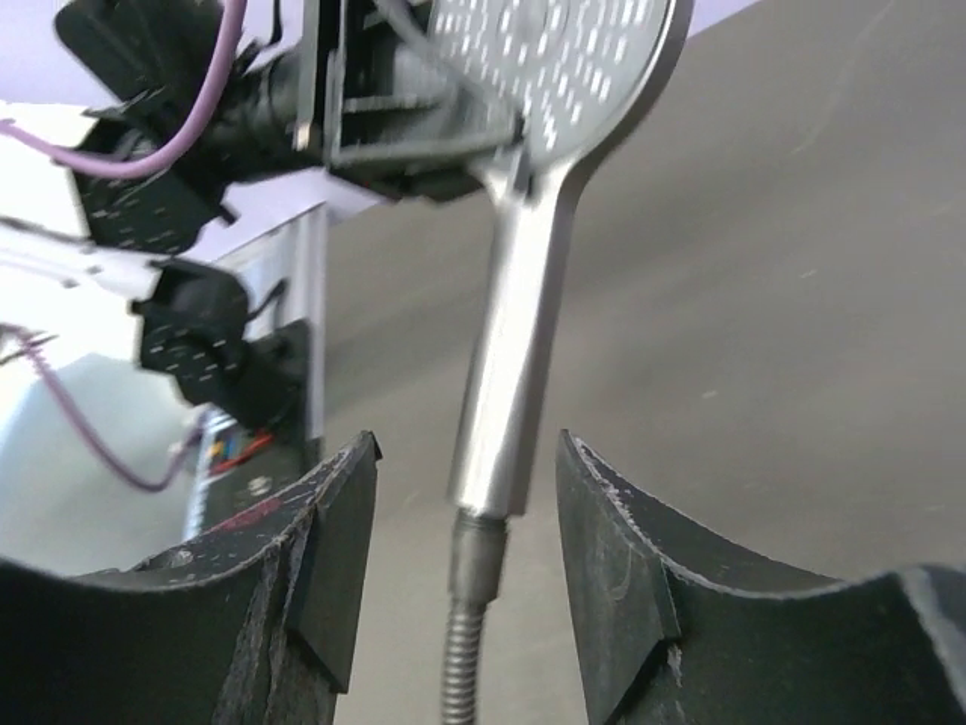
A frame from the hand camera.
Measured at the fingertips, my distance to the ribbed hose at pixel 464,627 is 4 inches.
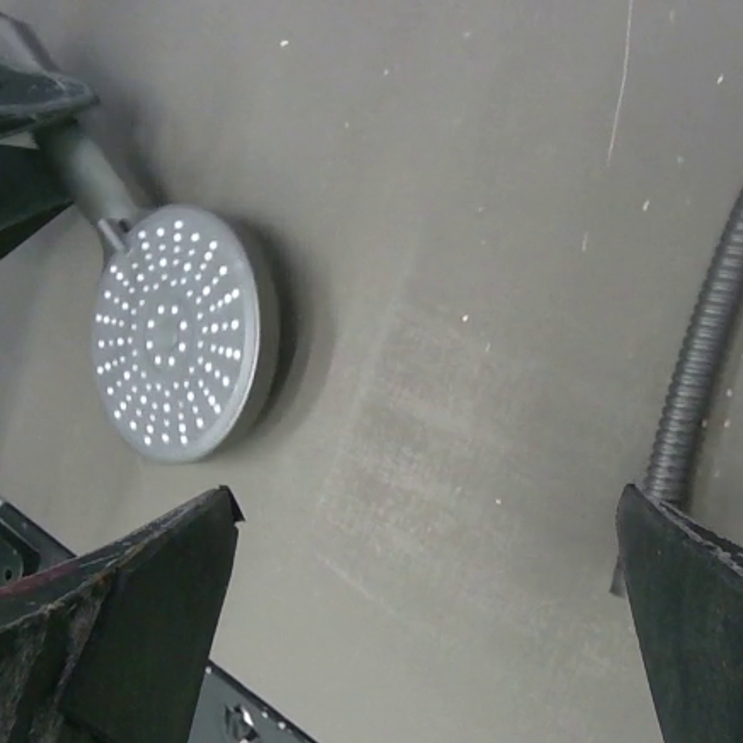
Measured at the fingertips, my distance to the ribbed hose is 5 inches.
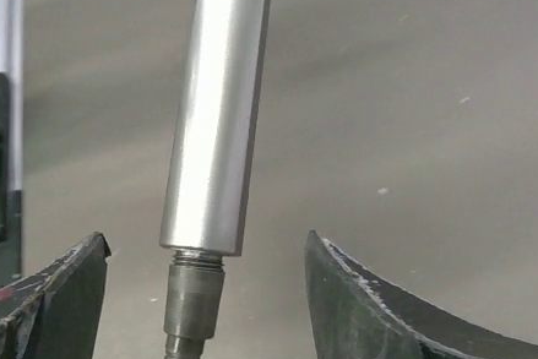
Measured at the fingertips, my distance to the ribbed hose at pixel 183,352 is 2 inches.
